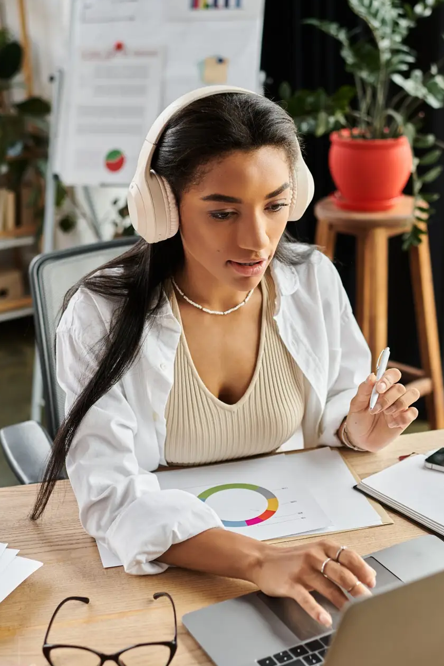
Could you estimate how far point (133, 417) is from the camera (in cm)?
133

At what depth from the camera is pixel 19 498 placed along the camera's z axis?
4.34ft

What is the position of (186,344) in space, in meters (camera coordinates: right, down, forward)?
(-0.06, 0.02, 1.46)

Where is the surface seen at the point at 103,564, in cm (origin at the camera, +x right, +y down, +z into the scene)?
(-15, 29, 116)

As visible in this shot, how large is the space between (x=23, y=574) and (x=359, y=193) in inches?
65.9

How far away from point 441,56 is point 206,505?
2084 millimetres

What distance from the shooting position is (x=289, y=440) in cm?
162

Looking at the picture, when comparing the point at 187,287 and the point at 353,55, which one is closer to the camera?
the point at 187,287

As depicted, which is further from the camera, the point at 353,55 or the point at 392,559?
the point at 353,55

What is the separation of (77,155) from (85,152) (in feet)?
0.10

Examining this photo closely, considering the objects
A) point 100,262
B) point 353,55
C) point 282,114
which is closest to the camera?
point 282,114

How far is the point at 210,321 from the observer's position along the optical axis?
150 cm

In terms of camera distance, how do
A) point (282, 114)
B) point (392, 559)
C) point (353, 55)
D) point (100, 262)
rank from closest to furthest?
point (392, 559) → point (282, 114) → point (100, 262) → point (353, 55)

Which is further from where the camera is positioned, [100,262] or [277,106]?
[100,262]

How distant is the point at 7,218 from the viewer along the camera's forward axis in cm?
414

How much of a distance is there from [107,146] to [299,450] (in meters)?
1.83

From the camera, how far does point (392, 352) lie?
3326 millimetres

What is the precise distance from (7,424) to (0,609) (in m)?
2.44

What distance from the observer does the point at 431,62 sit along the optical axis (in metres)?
2.88

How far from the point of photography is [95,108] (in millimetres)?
3058

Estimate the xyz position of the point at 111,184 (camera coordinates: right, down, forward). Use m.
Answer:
(-0.36, -0.48, 3.03)

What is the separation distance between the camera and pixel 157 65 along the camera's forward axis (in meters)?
2.96

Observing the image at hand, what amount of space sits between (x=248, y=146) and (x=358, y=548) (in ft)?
1.85
